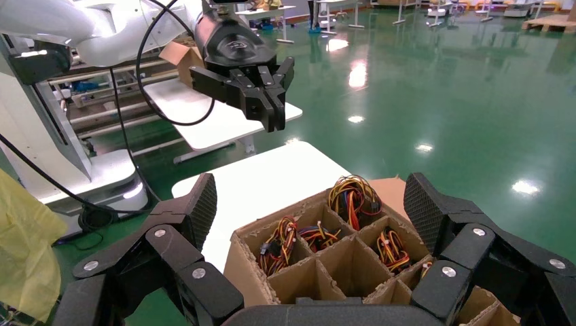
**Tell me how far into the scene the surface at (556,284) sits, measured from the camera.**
8 centimeters

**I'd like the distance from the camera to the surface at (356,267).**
49 centimeters

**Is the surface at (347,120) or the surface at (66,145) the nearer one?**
the surface at (66,145)

